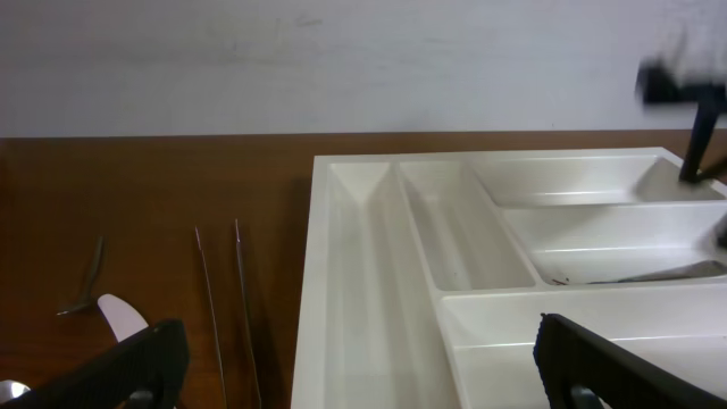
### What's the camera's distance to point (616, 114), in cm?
About 61.6 centimeters from the camera.

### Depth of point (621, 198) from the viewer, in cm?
44.3 centimeters.

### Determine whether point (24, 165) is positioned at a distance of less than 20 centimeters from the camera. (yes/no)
No

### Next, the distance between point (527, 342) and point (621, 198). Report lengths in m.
Straight line: 0.275 meters.

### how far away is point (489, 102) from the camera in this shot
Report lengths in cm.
Approximately 59.9 centimeters.

